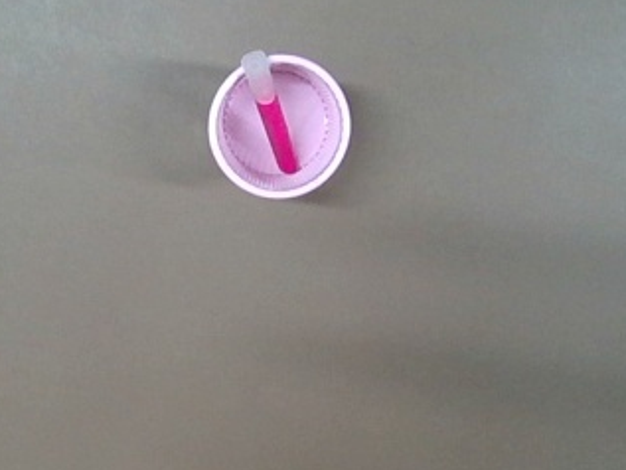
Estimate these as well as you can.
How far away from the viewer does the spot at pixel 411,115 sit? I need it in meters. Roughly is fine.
Depth: 0.59 meters.
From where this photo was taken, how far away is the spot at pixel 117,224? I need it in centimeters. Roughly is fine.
Somewhere near 59 centimeters.
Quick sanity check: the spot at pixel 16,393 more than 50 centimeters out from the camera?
Yes.
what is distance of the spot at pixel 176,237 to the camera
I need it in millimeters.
The spot at pixel 176,237 sits about 593 millimeters away.
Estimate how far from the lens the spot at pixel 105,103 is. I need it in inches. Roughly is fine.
Around 23 inches.
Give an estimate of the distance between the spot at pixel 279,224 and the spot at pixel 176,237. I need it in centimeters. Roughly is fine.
Somewhere around 8 centimeters.
